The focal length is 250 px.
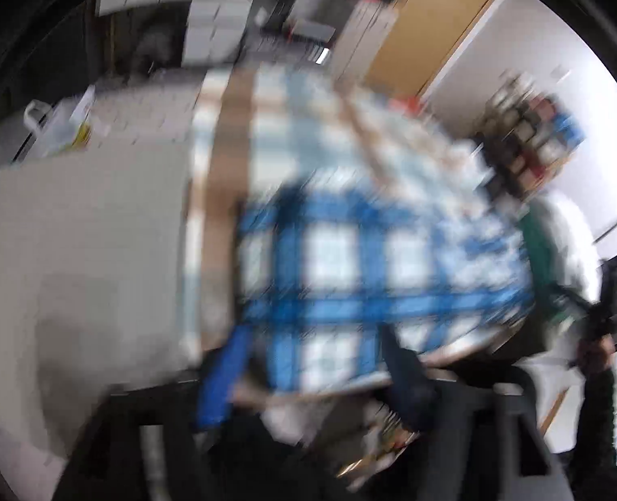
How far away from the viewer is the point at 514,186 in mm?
1040

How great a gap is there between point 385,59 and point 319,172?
1948 mm

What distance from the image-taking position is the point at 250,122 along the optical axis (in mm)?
299

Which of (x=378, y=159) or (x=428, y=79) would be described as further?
(x=428, y=79)

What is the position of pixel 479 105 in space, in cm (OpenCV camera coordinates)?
(129.4, -114.6, 134.2)

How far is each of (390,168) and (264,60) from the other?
3.190 ft

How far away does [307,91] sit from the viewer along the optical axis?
411 millimetres

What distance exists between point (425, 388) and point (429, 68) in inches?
94.91

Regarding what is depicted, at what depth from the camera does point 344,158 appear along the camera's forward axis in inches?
12.89

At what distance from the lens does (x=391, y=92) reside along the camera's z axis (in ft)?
5.830

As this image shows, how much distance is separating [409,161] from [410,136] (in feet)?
0.391

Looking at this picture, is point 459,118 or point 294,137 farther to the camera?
point 459,118

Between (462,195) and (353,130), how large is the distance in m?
0.252

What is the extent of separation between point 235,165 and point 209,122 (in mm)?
91

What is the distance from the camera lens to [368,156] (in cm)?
35.4

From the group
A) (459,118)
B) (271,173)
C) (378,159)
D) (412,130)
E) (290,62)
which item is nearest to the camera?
(271,173)

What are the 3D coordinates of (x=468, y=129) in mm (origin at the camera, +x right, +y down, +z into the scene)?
(1224, -962, 1482)

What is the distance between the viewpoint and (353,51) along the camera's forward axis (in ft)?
3.409

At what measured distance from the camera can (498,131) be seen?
1055 mm

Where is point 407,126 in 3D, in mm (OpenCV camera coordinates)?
(228, -296, 503)

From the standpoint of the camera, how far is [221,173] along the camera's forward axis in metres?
0.237

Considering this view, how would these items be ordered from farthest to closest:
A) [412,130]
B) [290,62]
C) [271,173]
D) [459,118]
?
[459,118] → [290,62] → [412,130] → [271,173]
